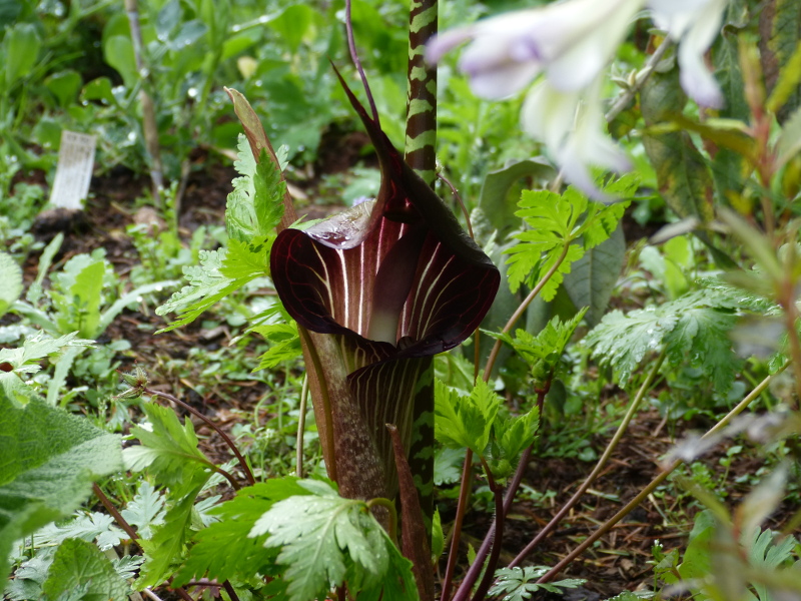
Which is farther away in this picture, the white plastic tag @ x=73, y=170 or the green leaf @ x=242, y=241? white plastic tag
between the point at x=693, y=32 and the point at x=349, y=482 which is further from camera point at x=349, y=482
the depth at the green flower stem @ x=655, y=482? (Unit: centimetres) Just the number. 56.3
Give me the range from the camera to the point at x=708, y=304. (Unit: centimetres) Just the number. 61.4
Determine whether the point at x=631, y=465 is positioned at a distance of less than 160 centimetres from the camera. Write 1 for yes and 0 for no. 1
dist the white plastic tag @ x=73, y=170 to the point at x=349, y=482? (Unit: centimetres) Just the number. 68.6
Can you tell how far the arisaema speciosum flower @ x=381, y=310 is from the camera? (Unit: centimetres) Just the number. 53.9
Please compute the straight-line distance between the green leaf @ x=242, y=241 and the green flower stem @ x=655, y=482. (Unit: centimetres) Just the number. 22.1
